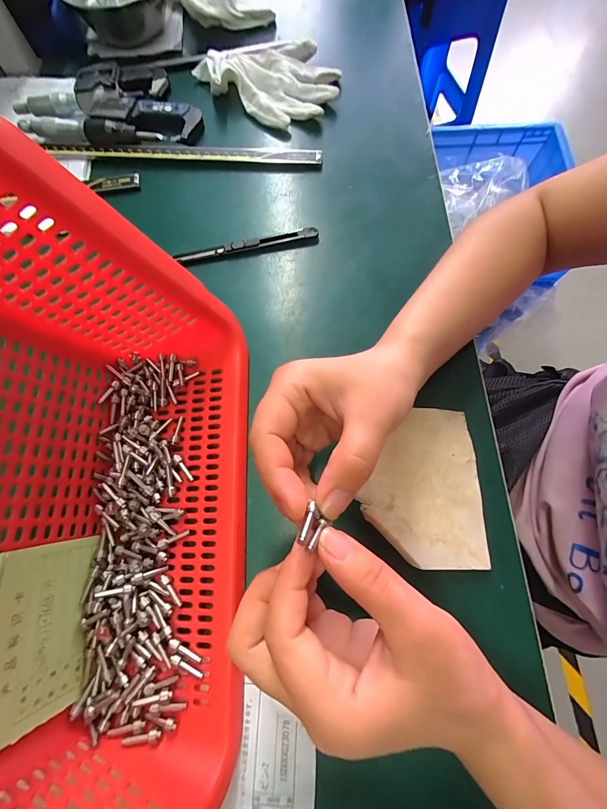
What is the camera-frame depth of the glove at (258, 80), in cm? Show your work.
Edges: (210, 92), (341, 77)
Real size across the view ~ 14.3 cm
Size in pixels = sqrt((341 - 210)**2 + (92 - 77)**2) = 132 px
Focal length ~ 330 px
Distance from the camera = focal length * real size / size in pixels = 330 * 14.3 / 132 = 35.8 cm
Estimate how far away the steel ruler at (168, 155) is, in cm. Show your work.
Edges: (46, 149), (321, 158)
Real size across the view ~ 28.1 cm
Size in pixels = sqrt((321 - 46)**2 + (158 - 149)**2) = 275 px
Distance from the camera = focal length * real size / size in pixels = 330 * 28.1 / 275 = 33.7 cm
